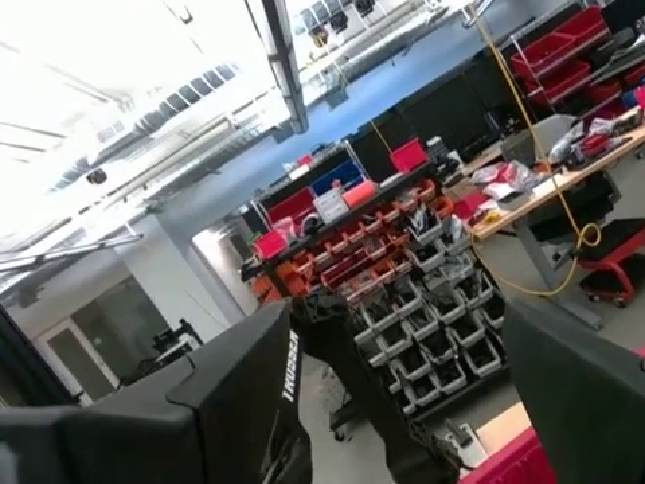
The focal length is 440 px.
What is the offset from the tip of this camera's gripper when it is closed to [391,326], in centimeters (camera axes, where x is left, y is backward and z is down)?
(-33.7, -208.5, 40.8)

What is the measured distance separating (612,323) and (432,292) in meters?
0.908

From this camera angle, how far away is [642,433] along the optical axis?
5.8 centimetres

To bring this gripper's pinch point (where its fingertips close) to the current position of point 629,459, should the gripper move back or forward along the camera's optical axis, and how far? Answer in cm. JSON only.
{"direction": "back", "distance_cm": 4.8}

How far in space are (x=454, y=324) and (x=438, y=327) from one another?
0.094m

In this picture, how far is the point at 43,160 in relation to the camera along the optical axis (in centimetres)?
375.4

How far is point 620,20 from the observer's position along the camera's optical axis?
145.62 inches

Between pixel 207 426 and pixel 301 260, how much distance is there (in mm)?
2261

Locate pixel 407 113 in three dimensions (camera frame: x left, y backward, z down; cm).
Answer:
(-89.4, -447.5, -133.5)

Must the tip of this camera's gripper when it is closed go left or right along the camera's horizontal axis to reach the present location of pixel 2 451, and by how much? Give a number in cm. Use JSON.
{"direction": "left", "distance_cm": 4.4}

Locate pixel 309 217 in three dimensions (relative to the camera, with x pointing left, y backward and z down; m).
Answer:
(0.061, -2.243, -0.127)

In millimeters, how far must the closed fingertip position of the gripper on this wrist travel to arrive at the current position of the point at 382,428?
554

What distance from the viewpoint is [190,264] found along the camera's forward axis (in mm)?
5045

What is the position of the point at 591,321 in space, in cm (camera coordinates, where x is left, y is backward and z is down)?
(-138.0, -211.6, 41.0)

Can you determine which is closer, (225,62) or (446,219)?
(446,219)

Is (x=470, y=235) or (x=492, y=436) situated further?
(x=470, y=235)

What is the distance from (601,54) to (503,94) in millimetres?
924

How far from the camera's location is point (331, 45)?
4.278m

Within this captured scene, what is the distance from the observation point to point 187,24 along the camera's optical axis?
3208mm

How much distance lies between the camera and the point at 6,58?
271.9 centimetres

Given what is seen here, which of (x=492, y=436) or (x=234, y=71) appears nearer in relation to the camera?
(x=492, y=436)

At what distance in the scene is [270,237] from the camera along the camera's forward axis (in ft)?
8.038

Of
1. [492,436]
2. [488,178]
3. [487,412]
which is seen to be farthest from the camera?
[488,178]

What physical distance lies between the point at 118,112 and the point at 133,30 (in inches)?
32.65

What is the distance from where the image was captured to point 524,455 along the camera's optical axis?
0.402 metres

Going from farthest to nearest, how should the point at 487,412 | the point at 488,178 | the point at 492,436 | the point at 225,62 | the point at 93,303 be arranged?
the point at 93,303, the point at 225,62, the point at 488,178, the point at 487,412, the point at 492,436

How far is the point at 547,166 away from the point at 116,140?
3328mm
